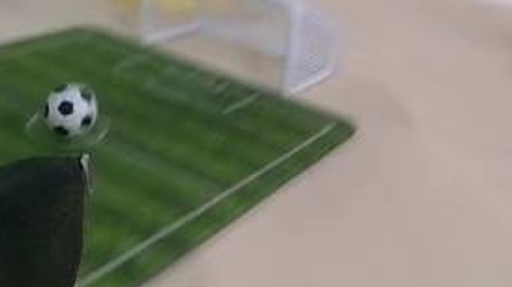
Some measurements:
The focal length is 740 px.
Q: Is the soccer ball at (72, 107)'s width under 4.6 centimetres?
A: Yes.
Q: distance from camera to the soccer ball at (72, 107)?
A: 13.2 inches from the camera.
